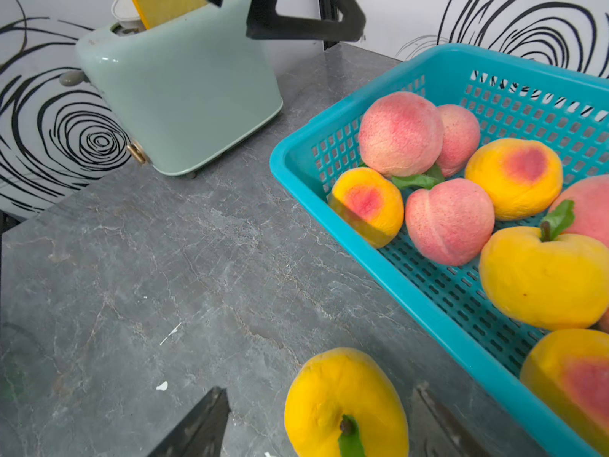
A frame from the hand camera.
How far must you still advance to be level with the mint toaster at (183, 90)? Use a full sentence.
Looking down the gripper's axis, the fingertips are behind the mint toaster at (183, 90) by 0.295 m.
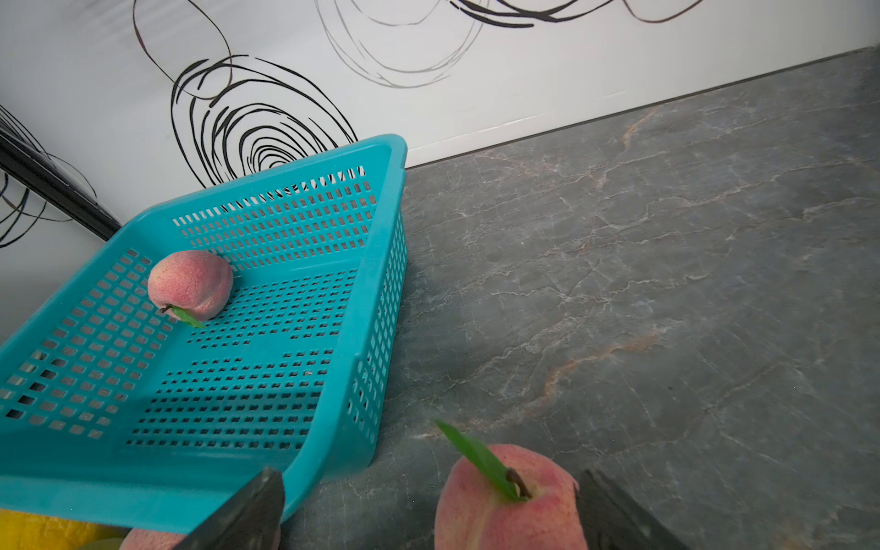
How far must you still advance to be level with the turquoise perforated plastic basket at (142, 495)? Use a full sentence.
Looking down the gripper's axis, the fingertips are behind the turquoise perforated plastic basket at (142, 495) by 0.013 m.
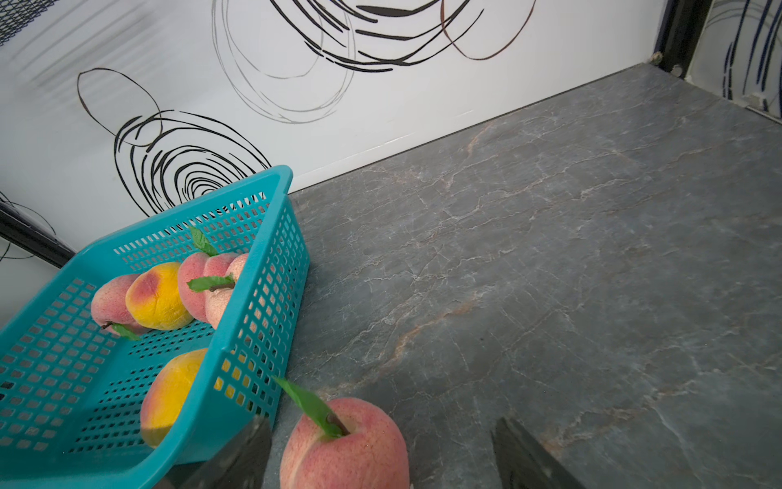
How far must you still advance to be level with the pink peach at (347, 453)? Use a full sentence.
Looking down the gripper's axis, the fingertips are behind the pink peach at (347, 453) by 0.016 m.
